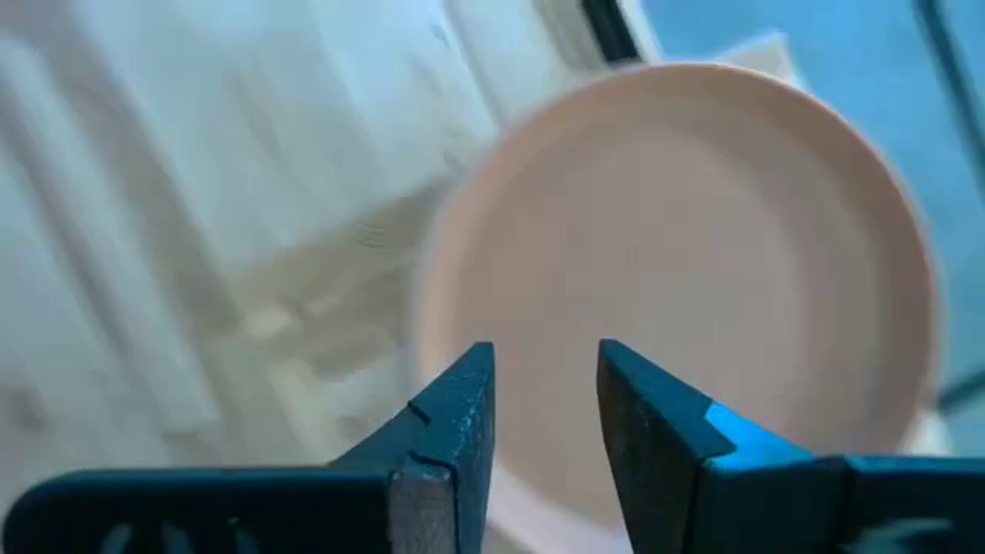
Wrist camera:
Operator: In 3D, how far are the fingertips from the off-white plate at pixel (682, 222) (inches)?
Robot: 4
